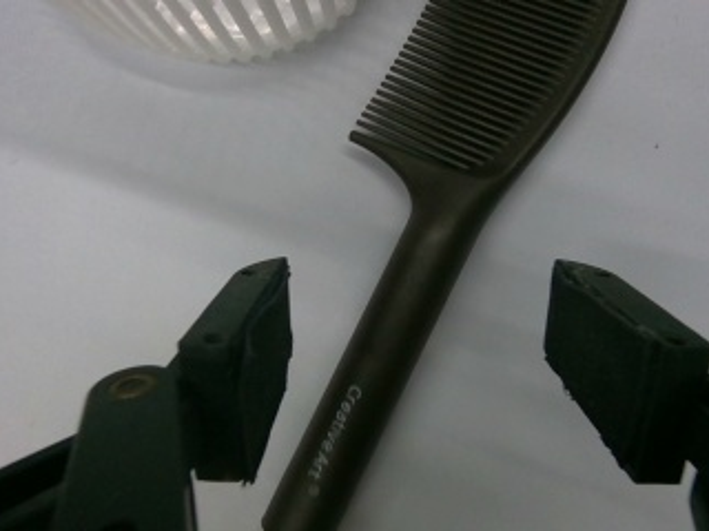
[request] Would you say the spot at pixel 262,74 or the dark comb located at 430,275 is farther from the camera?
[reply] spot at pixel 262,74
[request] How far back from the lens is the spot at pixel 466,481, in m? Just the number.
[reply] 0.133
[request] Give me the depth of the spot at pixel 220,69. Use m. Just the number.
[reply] 0.149
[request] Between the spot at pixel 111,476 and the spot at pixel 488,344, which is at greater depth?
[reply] spot at pixel 488,344
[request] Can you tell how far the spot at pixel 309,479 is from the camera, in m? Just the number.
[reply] 0.120
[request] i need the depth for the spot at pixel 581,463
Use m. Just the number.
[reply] 0.129
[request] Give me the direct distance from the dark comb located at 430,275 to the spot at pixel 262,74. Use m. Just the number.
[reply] 0.080
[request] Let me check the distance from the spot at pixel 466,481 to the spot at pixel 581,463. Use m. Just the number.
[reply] 0.032
